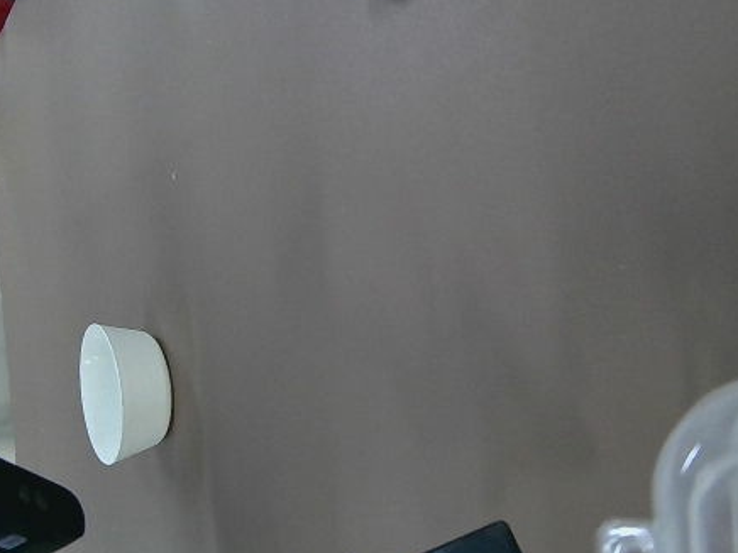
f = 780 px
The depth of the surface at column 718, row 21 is 236 millimetres.
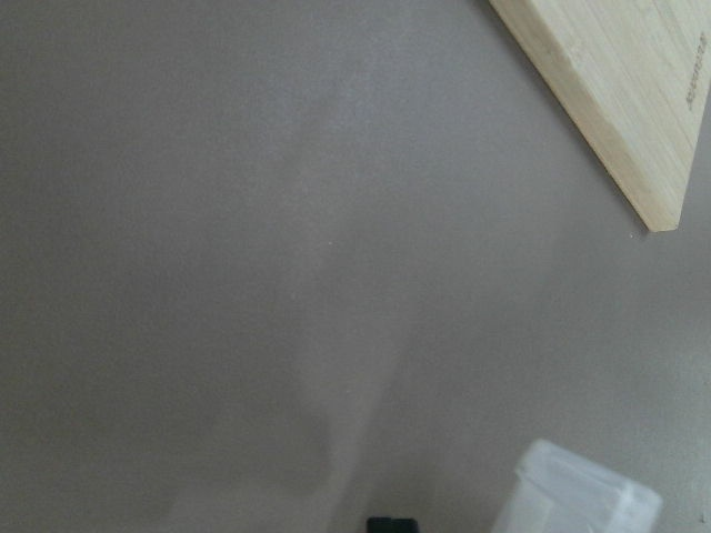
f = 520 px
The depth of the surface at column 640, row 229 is 332 millimetres.
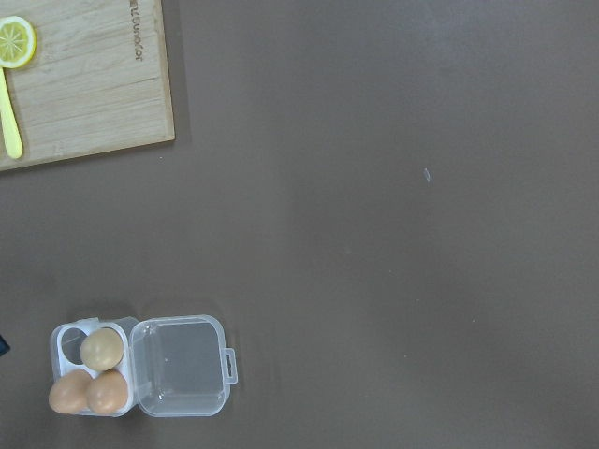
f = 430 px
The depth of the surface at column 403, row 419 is 411 millimetres.
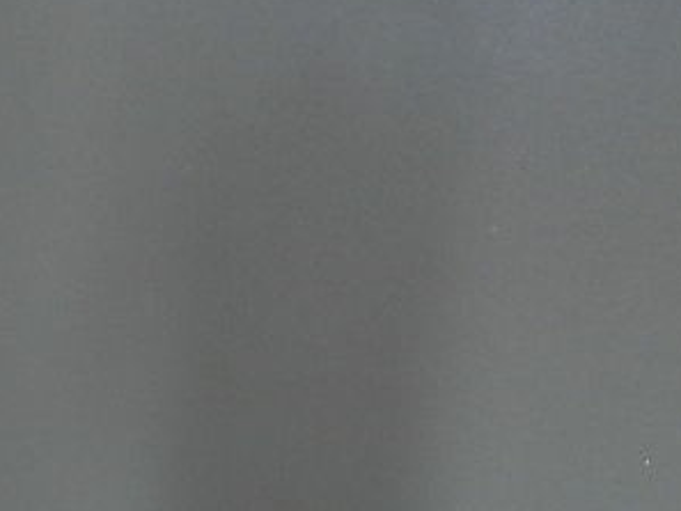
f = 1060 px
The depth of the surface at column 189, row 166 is 398 millimetres.
